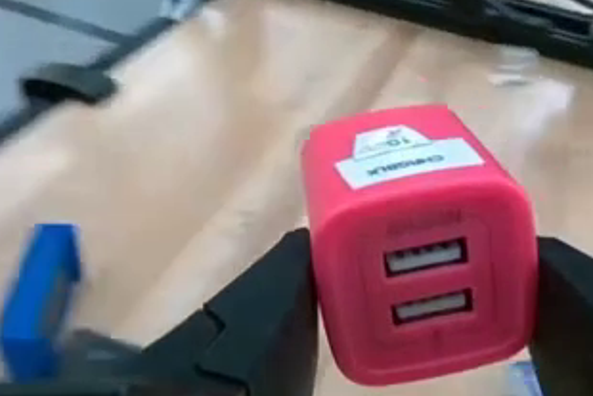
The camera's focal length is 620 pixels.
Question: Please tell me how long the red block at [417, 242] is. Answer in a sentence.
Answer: Measured end to end, the red block at [417, 242] is approximately 52 millimeters.

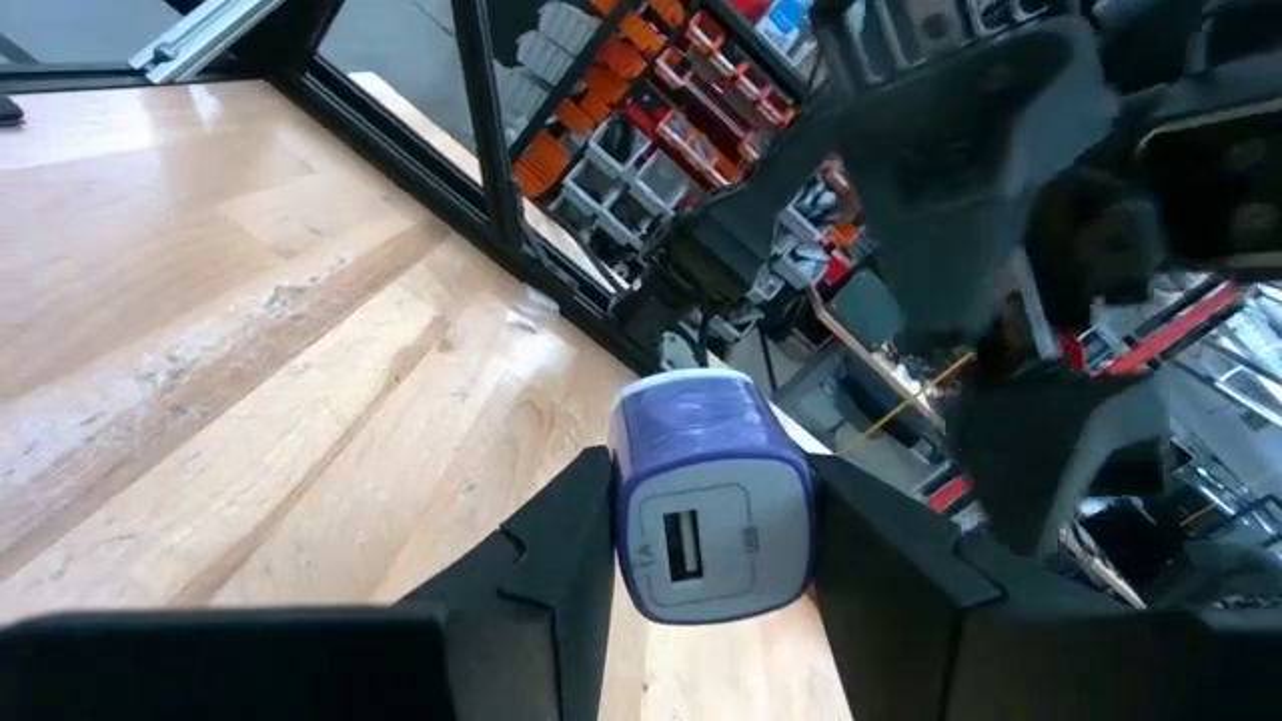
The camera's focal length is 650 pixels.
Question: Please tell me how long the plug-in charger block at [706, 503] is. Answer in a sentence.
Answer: Measured end to end, the plug-in charger block at [706, 503] is approximately 41 millimeters.

